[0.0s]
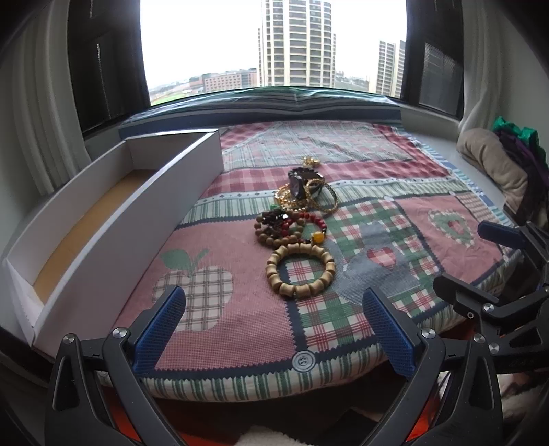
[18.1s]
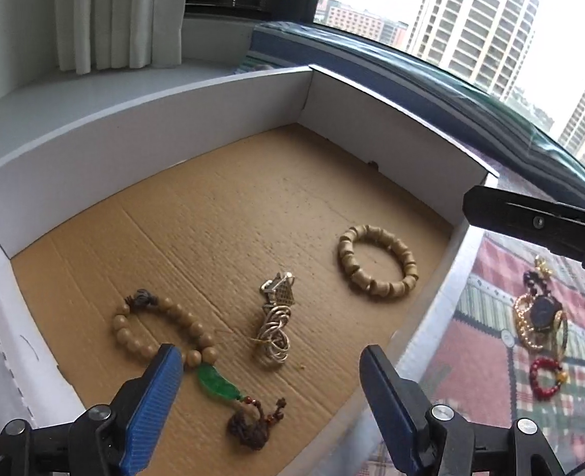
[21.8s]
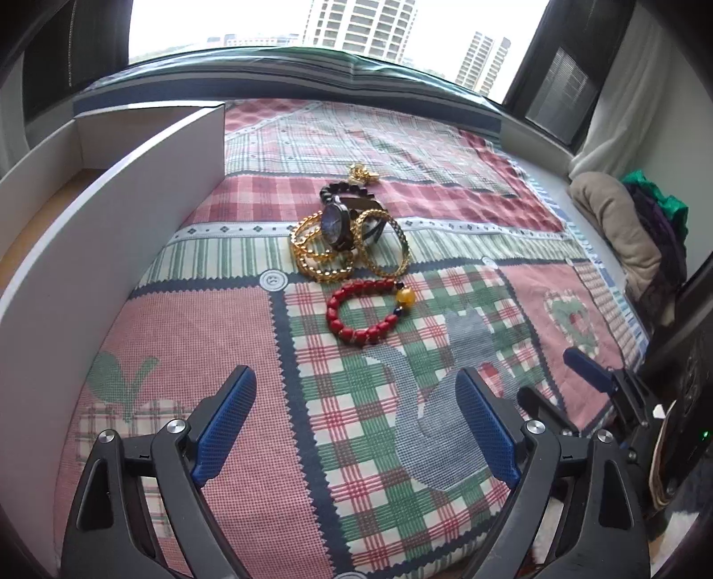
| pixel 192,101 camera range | 8.2 inches |
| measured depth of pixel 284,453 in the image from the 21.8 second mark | 5.8 inches |
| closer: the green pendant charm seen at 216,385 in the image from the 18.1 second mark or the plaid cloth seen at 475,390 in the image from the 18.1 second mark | the green pendant charm |
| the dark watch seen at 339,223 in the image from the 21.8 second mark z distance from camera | 9.2 inches |
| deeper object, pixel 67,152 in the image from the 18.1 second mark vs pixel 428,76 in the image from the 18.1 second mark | pixel 428,76 in the image from the 18.1 second mark |
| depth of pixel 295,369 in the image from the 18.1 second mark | 8.5 inches |
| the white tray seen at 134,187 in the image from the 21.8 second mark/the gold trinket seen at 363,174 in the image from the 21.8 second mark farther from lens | the gold trinket |
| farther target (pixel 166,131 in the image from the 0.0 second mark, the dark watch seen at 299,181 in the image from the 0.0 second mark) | pixel 166,131 in the image from the 0.0 second mark |
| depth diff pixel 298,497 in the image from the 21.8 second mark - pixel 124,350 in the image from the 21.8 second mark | -0.8 inches |
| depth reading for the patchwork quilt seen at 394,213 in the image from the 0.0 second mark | 13.5 inches |
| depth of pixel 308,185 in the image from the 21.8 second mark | 12.4 inches |
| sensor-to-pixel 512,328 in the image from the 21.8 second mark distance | 9.8 inches |
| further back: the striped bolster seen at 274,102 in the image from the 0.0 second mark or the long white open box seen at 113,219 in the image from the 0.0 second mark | the striped bolster |
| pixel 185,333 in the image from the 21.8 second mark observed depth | 6.9 inches |
